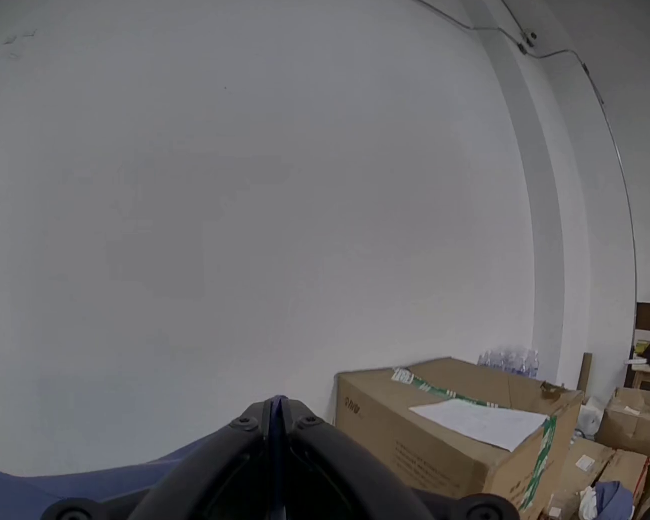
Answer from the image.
Operator: In terms of distance to the camera, which is greater: pixel (x=431, y=369) or pixel (x=153, y=175)?
Robot: Pixel (x=431, y=369).
Operator: How far does pixel (x=111, y=393) lie from the point of view of this shot? Round it.
Robot: About 59 cm.
Operator: checking depth order, pixel (x=430, y=283) or pixel (x=183, y=397) nearer the camera?
Robot: Pixel (x=183, y=397).
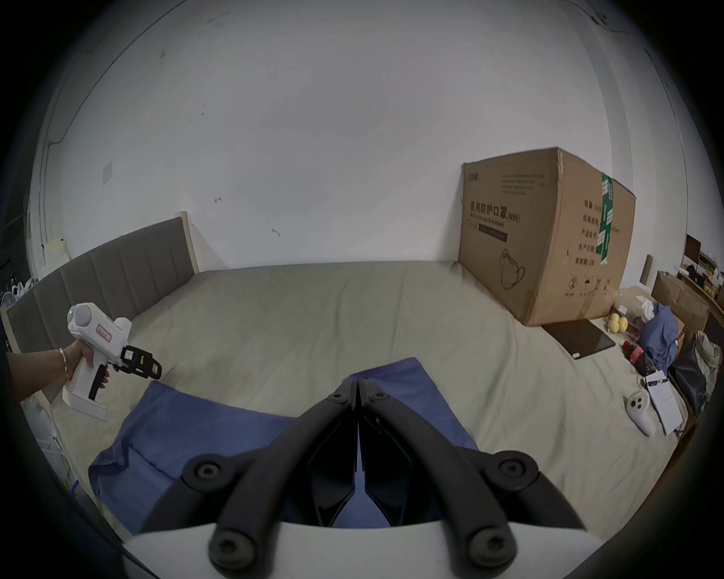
Operator: In terms of distance to the camera, which is greater: pixel (x=181, y=340) or pixel (x=356, y=258)?
Robot: Pixel (x=356, y=258).
Operator: How far does pixel (x=275, y=161) lie from the point of view of this shot? Round it.
Robot: About 85 cm.
Operator: checking depth order, pixel (x=372, y=121) or pixel (x=243, y=191) nearer the camera?
Robot: Pixel (x=372, y=121).
